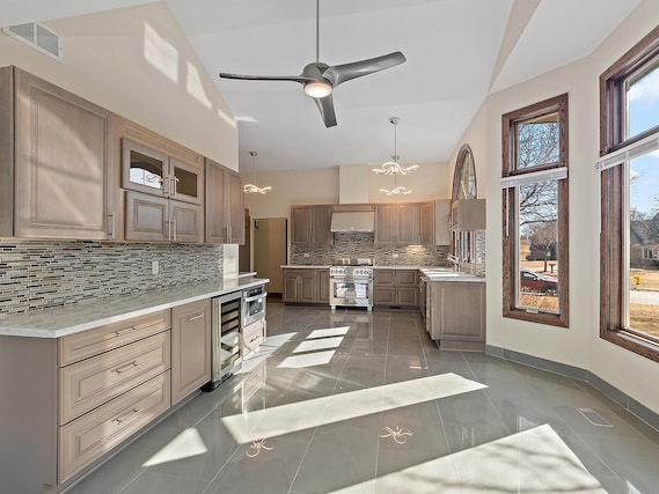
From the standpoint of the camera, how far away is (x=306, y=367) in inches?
141

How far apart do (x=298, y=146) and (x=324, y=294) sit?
3.11 m

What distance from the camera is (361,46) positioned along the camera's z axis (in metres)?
3.82

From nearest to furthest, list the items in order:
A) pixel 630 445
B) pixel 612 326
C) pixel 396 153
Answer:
pixel 630 445
pixel 612 326
pixel 396 153

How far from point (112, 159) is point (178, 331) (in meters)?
1.32

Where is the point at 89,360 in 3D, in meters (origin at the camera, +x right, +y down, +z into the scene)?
(-1.29, 0.61, 1.82)

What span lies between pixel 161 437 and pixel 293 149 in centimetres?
532

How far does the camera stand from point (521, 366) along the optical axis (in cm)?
361

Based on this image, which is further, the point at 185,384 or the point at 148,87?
the point at 148,87

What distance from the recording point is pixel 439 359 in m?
3.86

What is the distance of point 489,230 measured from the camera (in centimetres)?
402

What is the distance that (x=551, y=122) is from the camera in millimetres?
3548

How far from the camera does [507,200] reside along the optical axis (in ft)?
12.6

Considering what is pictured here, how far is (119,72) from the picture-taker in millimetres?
2833

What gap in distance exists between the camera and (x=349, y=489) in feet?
5.78

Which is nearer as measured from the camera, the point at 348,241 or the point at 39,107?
the point at 39,107

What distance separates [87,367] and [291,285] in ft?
18.4

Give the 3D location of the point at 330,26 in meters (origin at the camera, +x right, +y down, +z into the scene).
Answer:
(0.01, -2.40, 3.62)

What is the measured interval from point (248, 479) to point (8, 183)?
6.53 feet

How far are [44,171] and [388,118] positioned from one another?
14.4 feet

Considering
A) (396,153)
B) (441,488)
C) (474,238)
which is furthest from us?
(396,153)

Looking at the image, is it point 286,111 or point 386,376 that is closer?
point 386,376

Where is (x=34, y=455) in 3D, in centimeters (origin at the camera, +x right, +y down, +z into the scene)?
(-146, 103, 167)
